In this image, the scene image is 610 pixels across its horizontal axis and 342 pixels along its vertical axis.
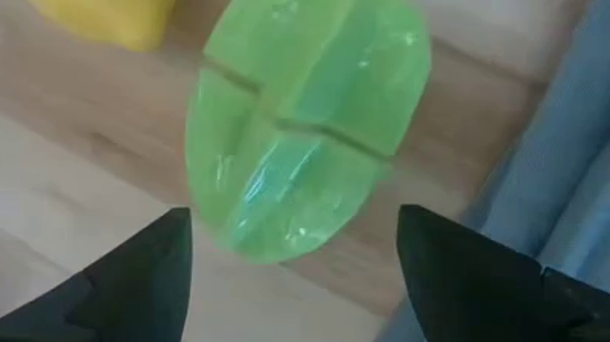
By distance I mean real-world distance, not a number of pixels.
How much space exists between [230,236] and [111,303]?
0.164 ft

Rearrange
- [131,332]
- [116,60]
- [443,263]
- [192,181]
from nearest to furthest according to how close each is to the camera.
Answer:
[131,332]
[443,263]
[192,181]
[116,60]

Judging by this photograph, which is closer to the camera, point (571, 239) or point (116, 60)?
point (571, 239)

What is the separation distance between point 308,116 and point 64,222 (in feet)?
0.38

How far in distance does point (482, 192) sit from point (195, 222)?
0.09 m

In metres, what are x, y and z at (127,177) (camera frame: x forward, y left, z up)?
(0.160, 0.060, -0.002)

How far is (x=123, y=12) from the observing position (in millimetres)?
113

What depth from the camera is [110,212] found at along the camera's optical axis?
165 millimetres

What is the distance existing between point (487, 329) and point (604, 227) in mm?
56

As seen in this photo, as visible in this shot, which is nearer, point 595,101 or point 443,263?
point 443,263

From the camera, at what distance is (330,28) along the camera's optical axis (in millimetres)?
98

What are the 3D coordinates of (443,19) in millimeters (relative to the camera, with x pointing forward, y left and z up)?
(128, -35, 39)

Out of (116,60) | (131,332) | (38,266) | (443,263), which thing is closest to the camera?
(131,332)

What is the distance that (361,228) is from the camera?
14.6 centimetres

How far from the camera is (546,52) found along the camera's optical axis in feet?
0.41

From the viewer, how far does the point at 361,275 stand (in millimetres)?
149

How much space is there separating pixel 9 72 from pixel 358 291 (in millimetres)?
140

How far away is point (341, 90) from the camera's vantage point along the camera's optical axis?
102 mm

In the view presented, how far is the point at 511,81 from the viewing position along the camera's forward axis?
12.8 centimetres

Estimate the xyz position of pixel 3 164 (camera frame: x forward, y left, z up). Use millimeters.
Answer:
(172, 112, 2)

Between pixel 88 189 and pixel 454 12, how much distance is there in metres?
0.13

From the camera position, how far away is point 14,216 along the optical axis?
6.91 inches
